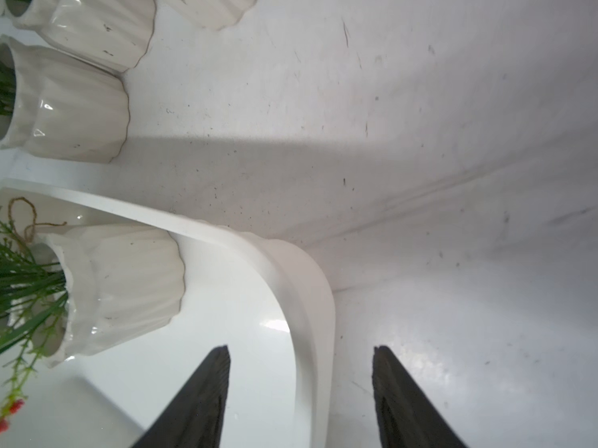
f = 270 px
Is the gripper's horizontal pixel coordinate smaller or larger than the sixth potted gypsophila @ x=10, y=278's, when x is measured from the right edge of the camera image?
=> Smaller.
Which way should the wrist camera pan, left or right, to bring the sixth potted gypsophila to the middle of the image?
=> Left.
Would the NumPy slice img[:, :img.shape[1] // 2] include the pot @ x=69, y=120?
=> Yes.
